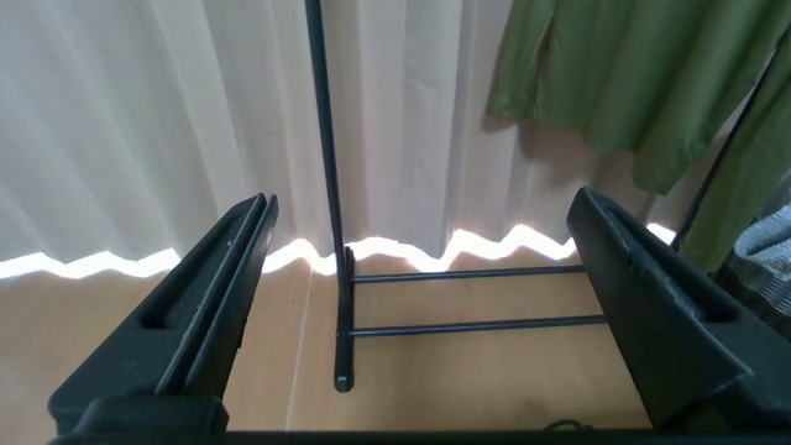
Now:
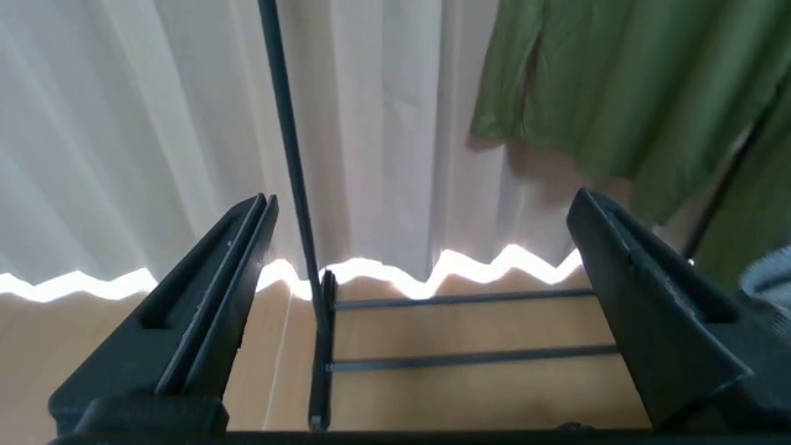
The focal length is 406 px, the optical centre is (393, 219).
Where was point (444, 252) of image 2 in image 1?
[456, 231]
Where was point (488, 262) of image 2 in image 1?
[498, 241]
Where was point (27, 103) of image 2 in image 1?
[74, 84]
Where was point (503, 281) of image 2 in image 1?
[512, 258]
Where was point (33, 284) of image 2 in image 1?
[65, 263]
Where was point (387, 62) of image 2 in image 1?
[409, 47]
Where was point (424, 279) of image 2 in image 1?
[438, 256]
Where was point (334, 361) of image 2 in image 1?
[355, 329]
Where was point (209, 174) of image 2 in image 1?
[239, 154]
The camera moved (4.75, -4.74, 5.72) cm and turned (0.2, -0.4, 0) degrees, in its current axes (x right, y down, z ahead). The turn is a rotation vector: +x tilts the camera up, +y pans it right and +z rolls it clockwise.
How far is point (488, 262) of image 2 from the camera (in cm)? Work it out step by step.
In image 1: (498, 241)
Lens distortion: small
Without the rotation = (498, 241) rotated by (-0.2, 0.4, 0) degrees = (501, 242)
Disparity in y = 242 - 262 = -20 px
Pixels from centre = 242 - 219 = 23 px
Depth = (focal length × move down - pixels from centre × move ahead) / disparity = (406 × (-4.74) - 23 × 5.72) / (-20) = (-1924.44 - 131.56) / (-20) = -2056 / (-20) = 102.8 cm
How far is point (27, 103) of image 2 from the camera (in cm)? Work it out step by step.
In image 1: (74, 84)
Lens distortion: small
Without the rotation = (74, 84) rotated by (-0.2, 0.4, 0) degrees = (79, 86)
Disparity in x = 79 - 27 = 52 px
Pixels from centre = 79 - 393 = -314 px
Depth = (focal length × move right - pixels from centre × move ahead) / disparity = (406 × 4.75 - (-314) × 5.72) / 52 = (1928.5 - (-1796.08)) / 52 = 3724.58 / 52 = 71.6 cm
